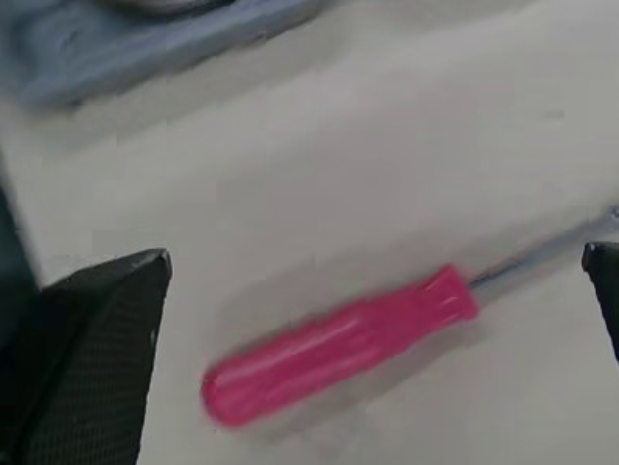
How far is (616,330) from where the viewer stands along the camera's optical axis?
0.094 metres

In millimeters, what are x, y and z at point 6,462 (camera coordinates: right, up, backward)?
(-27, -21, -55)

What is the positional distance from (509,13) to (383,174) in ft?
0.236

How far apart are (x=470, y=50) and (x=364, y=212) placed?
6.7cm

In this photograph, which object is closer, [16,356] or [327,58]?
[16,356]

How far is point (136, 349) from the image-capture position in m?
0.087

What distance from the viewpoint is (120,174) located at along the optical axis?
0.207 meters

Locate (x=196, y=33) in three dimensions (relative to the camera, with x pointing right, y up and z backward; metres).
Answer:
(-0.037, 0.065, -0.198)

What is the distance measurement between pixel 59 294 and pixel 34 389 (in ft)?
0.059

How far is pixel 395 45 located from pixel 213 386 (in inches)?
5.01

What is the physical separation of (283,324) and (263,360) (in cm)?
1.5

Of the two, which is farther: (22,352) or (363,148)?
(363,148)

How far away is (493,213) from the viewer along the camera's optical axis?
198mm

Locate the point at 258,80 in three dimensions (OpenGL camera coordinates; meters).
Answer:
(-0.017, 0.052, -0.208)

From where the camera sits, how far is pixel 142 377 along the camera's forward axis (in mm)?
90

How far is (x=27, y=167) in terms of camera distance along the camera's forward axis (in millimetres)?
209

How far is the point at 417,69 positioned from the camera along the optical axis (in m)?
0.205

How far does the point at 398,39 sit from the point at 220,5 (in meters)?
0.062

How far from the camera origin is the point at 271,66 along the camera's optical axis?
20.8 cm

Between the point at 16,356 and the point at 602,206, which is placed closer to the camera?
the point at 16,356

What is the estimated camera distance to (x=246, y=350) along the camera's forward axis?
19.9 cm
